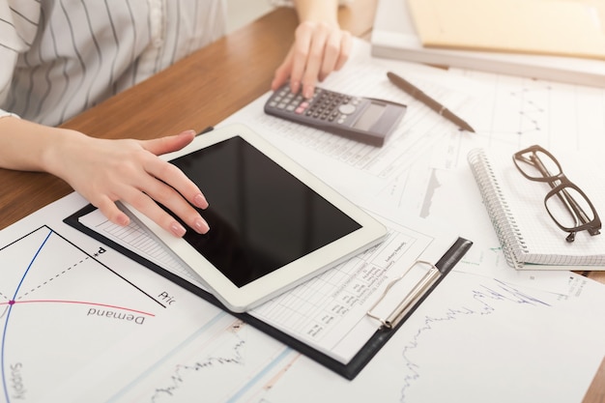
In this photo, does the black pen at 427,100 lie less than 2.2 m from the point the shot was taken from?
Yes
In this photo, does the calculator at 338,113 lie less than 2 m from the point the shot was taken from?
Yes
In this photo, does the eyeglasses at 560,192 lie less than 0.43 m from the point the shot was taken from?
No
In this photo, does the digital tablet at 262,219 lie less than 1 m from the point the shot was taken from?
Yes
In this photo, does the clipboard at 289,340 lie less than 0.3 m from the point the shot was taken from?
No
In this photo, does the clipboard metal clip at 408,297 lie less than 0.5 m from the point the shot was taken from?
No
